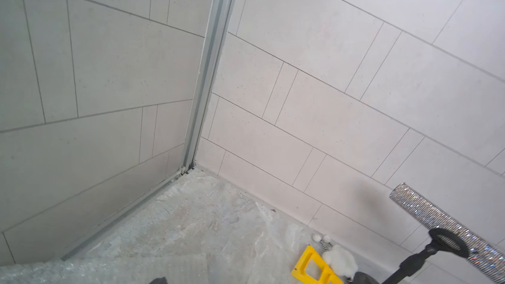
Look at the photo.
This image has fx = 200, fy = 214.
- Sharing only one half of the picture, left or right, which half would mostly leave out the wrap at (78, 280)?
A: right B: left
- A
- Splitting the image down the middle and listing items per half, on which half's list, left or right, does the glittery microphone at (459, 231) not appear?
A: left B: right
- A
